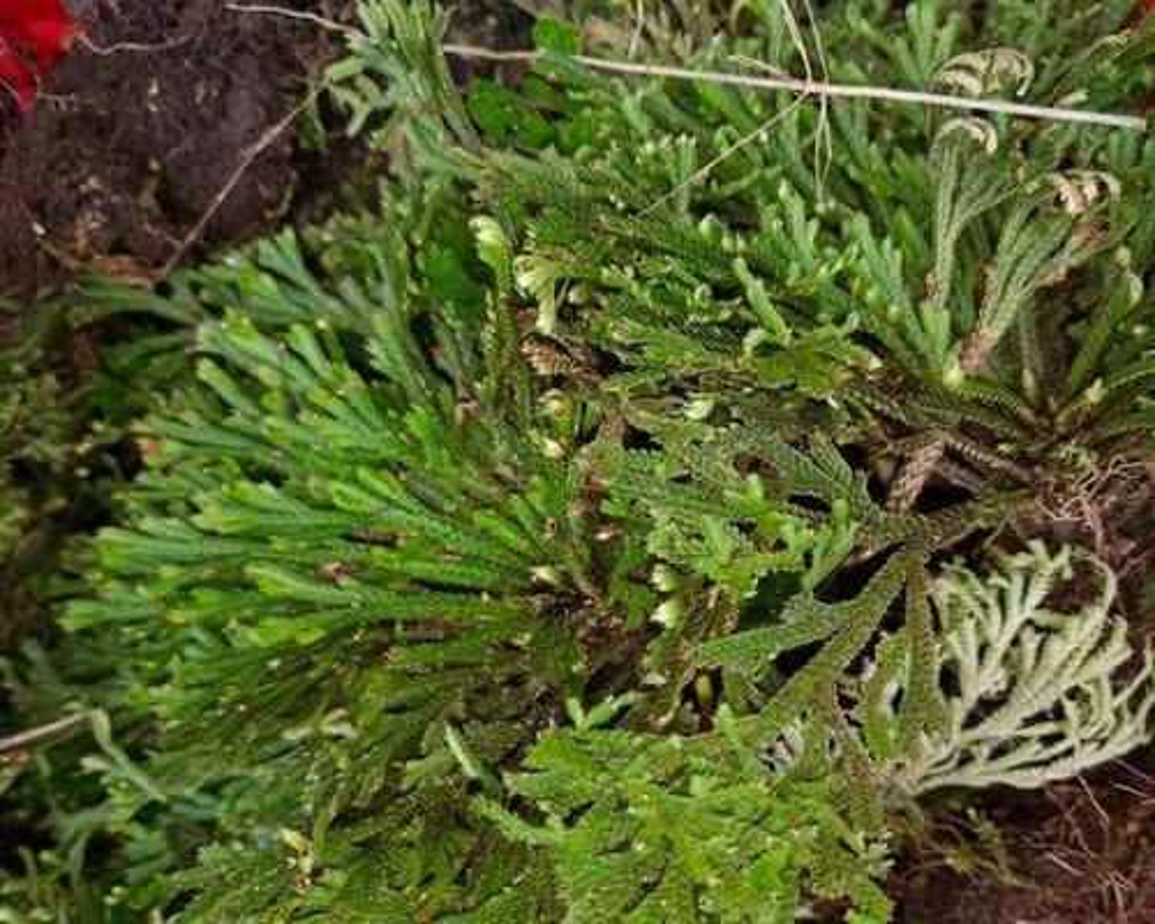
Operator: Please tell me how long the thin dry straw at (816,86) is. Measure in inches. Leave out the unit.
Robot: 4.3
